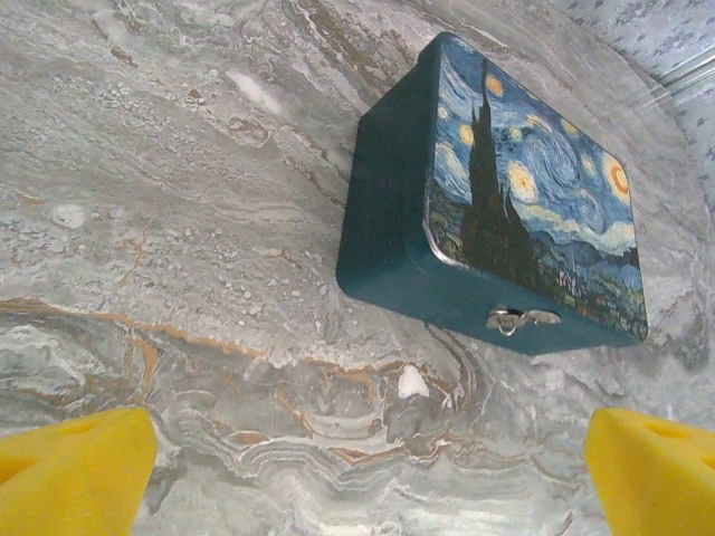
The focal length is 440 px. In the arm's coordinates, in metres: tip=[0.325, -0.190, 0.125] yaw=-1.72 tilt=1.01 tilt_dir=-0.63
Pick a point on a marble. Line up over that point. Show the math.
Marble: at (177, 133)
Where the gripper would land: (203, 436)
Error right in the picture ≈ -0.032 m
Error up in the picture ≈ 0.132 m
Picture right, in the arm's axes = (cos(yaw), sin(yaw)) = (cos(-1.72), sin(-1.72)) = (-0.149, -0.989)
Picture up, in the arm's axes = (-sin(yaw), cos(yaw)) = (0.989, -0.149)
Move = error right * picture right + error up * picture up = -0.032 * (-0.149, -0.989) + 0.132 * (0.989, -0.149) = (0.135, 0.012) m
Goal = tip + move = (0.325, -0.190) + (0.135, 0.012) = (0.460, -0.178) m
Distance to move = sqrt(0.135^2 + 0.012^2) = 0.136 m
Lined up already (within 0.02 m)? 0.136 >= 0.02, so no
